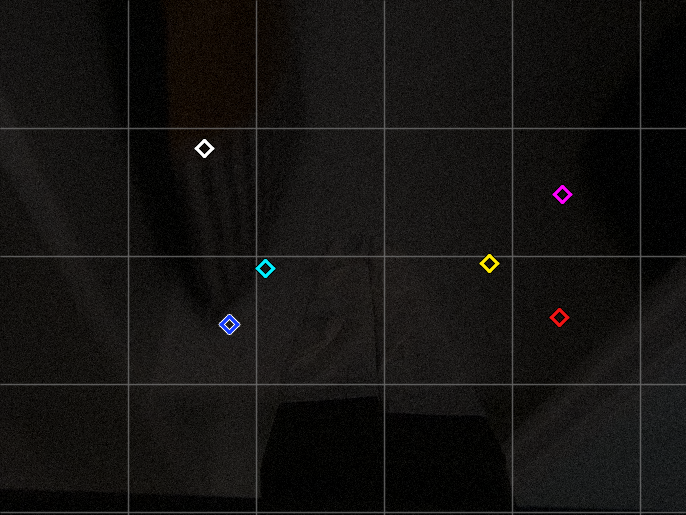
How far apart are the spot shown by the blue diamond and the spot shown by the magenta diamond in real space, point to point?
22.1 inches
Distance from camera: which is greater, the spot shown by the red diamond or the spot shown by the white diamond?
The spot shown by the red diamond
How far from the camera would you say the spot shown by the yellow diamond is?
24.8 inches
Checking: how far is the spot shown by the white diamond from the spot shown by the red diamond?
18.3 inches
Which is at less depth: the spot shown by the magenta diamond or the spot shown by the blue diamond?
The spot shown by the blue diamond
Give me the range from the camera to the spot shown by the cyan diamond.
24.4 inches
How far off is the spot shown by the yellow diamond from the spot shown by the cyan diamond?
11.8 inches
